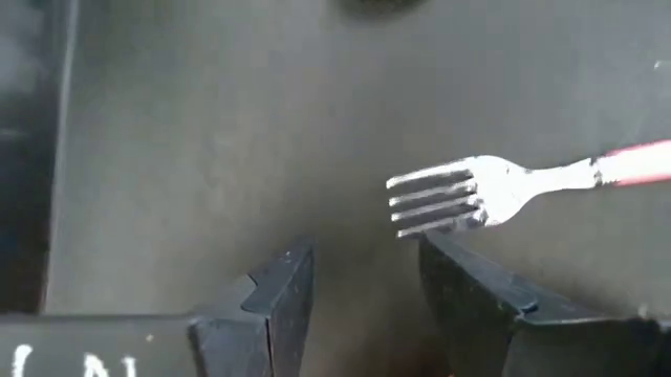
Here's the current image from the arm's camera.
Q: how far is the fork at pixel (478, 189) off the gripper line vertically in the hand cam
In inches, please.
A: In the end effector frame, the vertical misalignment between the approach axis and the fork at pixel (478, 189) is 0.4 in up.
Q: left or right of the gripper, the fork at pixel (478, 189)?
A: For alignment with the fork at pixel (478, 189), the direction of travel is right.
